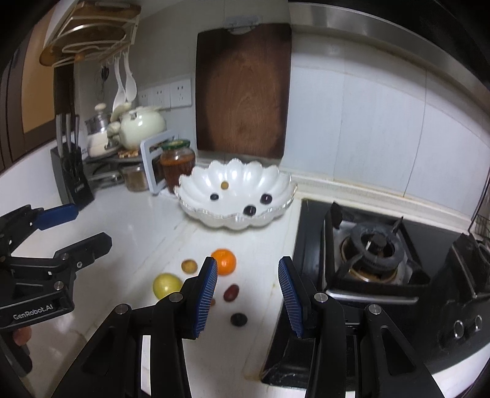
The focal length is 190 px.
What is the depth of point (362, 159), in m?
0.45
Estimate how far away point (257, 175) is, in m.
0.54
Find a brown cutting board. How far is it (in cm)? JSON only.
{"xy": [242, 72], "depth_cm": 39.9}
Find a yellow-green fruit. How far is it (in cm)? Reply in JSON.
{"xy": [165, 283], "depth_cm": 23.3}
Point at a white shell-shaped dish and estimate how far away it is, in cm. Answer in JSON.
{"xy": [250, 180], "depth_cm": 54.6}
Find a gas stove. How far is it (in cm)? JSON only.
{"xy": [354, 259], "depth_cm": 24.4}
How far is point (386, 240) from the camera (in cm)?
29.5
